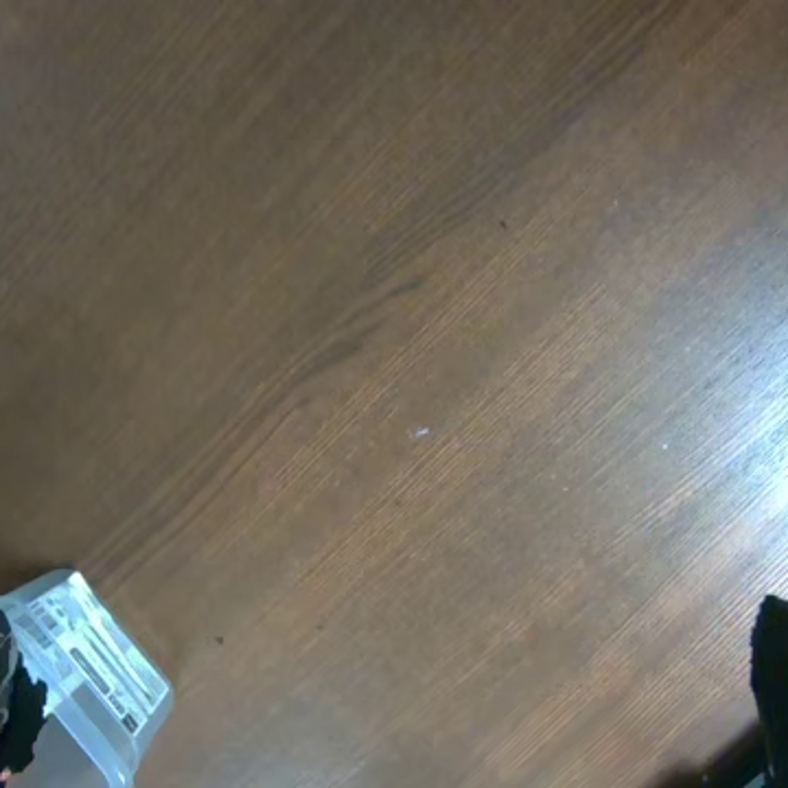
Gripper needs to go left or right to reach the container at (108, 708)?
left
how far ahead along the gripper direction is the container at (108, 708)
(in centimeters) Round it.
19 centimeters ahead.
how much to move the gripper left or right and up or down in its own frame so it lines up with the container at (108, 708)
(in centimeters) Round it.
Go 13 centimeters to the left and 23 centimeters down.
